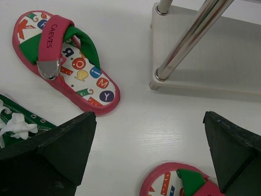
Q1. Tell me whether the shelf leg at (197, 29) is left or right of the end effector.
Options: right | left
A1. right

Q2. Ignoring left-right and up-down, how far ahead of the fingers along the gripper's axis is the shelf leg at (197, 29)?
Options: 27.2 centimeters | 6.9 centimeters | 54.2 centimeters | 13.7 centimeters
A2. 13.7 centimeters

